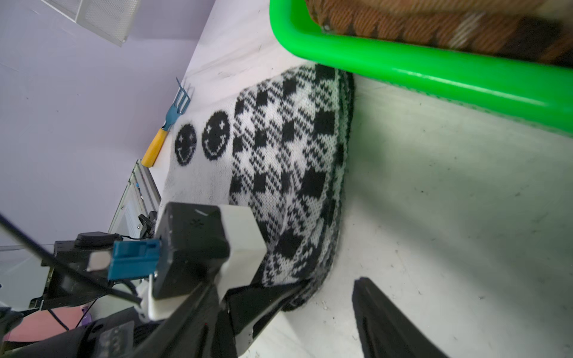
(1) What's the left-right separation from the fingertips to the houndstooth cloth seen at (267, 160)?
Solution: 1.6 centimetres to the left
(2) End effector frame, image vertical: up or down toward the houndstooth cloth seen at (267, 160)?
Solution: Up
(3) How far must the arm move sideways so the gripper is aligned with the green basket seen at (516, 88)?
Solution: 8.2 centimetres to the right
(4) What up/down adjustment of the end effector, in its own frame, centers it on the green basket?
Solution: 8.2 centimetres up
